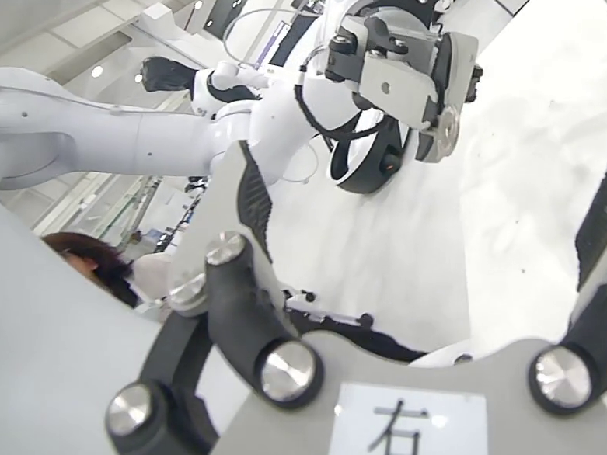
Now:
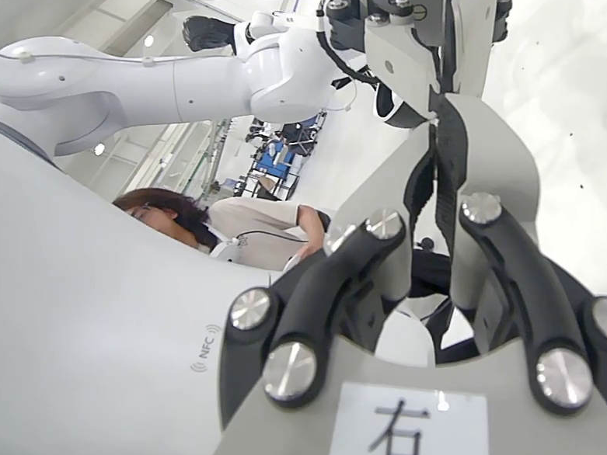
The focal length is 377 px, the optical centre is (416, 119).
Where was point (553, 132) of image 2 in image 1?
[502, 218]
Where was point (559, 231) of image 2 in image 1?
[503, 313]
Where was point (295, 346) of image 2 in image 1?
on the gripper
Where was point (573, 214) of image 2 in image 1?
[516, 297]
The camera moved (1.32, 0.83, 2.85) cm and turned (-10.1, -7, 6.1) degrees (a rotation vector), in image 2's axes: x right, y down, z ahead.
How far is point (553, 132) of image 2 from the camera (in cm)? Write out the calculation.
In image 1: (502, 218)
Lens distortion: small
With the camera's turn undone = (502, 218) rotated by (10.1, 7, -6.1) degrees = (556, 140)
Disparity in y = 140 − 132 = 8 px, too small to triangulate
Depth by eye ≈ 31.0 cm
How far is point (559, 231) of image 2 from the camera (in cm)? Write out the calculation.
In image 1: (503, 313)
Lens distortion: small
With the camera's turn undone = (503, 313) rotated by (10.1, 7, -6.1) degrees = (562, 229)
Disparity in x = 562 − 559 = 3 px, too small to triangulate
Depth by eye ≈ 26.4 cm
